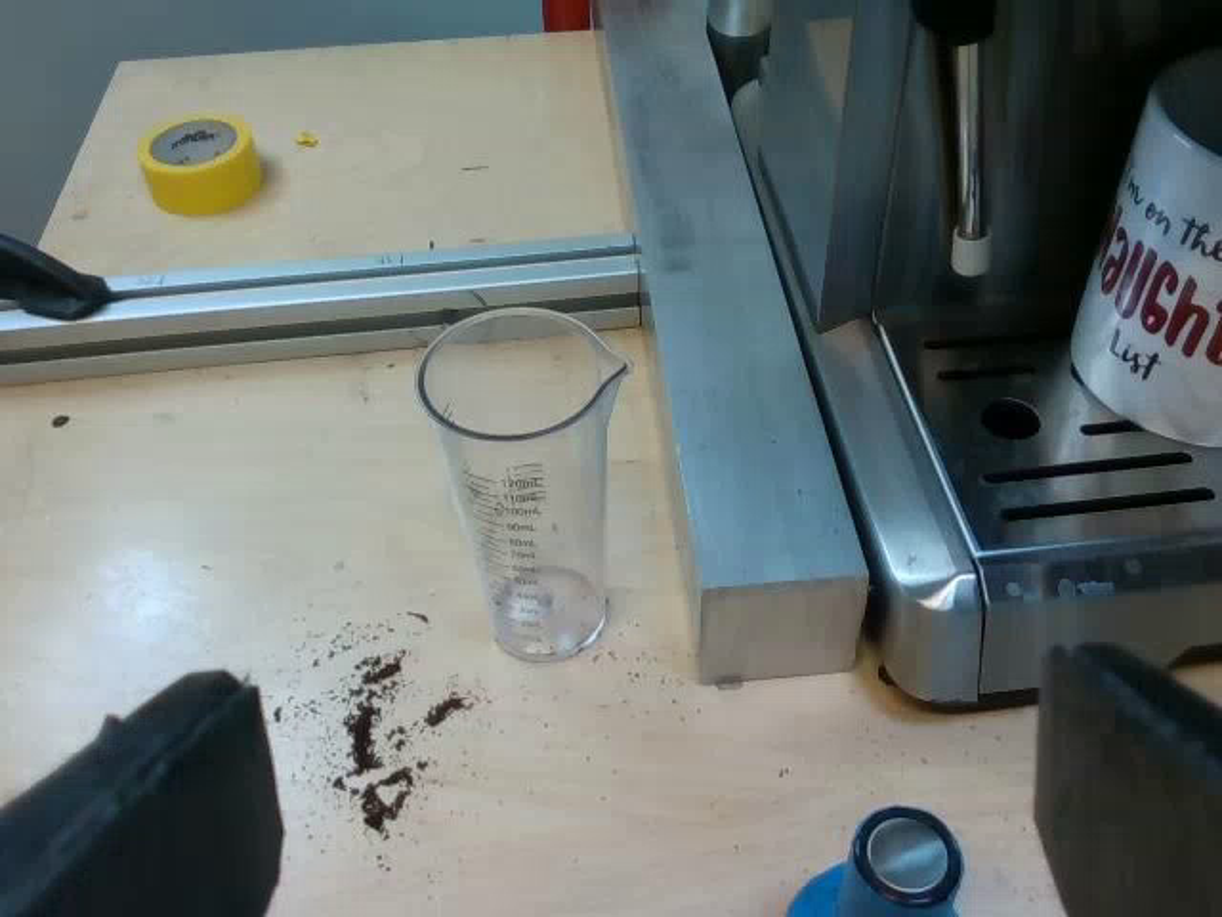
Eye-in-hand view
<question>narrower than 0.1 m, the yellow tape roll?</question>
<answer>yes</answer>
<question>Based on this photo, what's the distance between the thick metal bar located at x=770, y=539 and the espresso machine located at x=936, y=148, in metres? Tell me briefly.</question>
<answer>Roughly 0.137 m.</answer>
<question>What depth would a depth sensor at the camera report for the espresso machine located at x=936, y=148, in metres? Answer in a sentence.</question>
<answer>The camera is 0.373 m from the espresso machine located at x=936, y=148.</answer>
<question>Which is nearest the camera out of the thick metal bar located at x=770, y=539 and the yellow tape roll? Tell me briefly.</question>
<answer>The thick metal bar, it seems.</answer>
